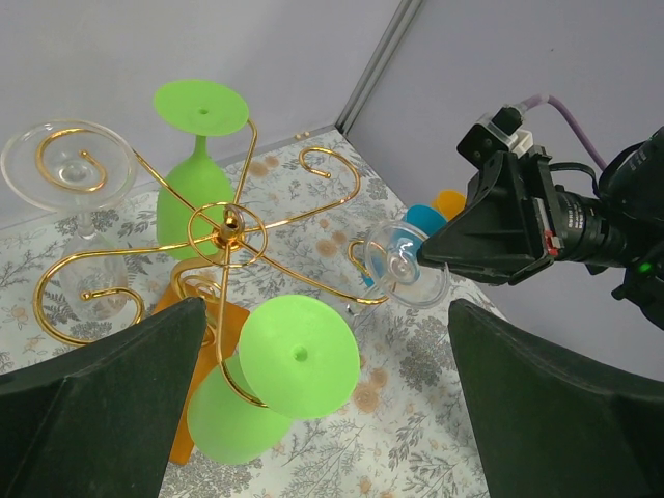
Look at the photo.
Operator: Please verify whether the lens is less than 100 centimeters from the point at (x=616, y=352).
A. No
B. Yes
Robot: B. Yes
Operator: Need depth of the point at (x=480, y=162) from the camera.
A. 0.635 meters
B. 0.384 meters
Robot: B. 0.384 meters
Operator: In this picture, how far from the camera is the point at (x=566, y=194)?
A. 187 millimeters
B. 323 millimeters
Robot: B. 323 millimeters
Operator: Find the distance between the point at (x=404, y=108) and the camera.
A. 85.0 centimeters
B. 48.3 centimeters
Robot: A. 85.0 centimeters
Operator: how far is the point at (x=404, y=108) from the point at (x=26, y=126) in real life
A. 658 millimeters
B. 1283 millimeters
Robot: A. 658 millimeters
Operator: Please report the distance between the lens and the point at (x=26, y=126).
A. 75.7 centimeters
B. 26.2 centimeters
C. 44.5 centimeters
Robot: C. 44.5 centimeters
